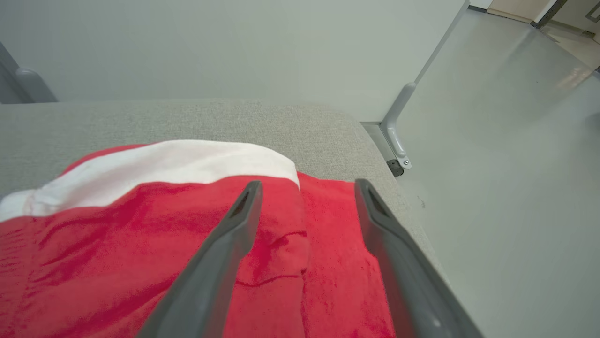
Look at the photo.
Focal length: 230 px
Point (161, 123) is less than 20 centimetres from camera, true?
nope
